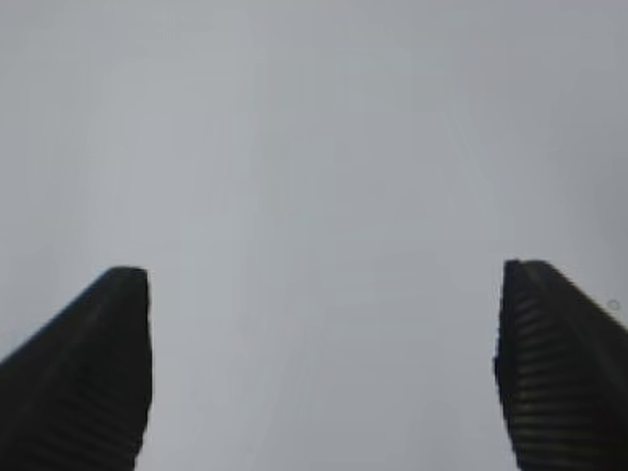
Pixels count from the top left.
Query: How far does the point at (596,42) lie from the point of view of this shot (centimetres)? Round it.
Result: 49 cm
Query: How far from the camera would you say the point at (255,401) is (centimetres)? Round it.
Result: 36 cm
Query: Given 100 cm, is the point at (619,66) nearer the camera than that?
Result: yep
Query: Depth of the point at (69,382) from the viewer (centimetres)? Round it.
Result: 9 cm
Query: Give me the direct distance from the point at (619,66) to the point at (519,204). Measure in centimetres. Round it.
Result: 13 cm
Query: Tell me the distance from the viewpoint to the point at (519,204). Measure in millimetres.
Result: 420 mm
